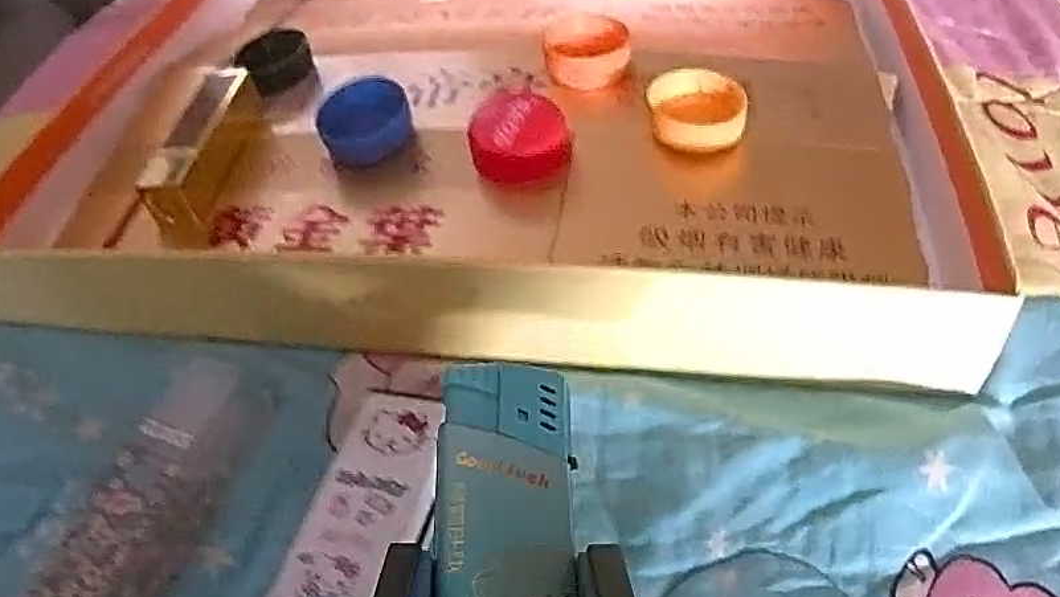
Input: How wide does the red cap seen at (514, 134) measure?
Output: ~30 mm.
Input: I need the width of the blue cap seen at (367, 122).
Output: ~30 mm.
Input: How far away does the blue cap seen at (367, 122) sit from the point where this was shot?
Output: ~247 mm.
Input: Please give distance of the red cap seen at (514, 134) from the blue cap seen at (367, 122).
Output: ~49 mm.
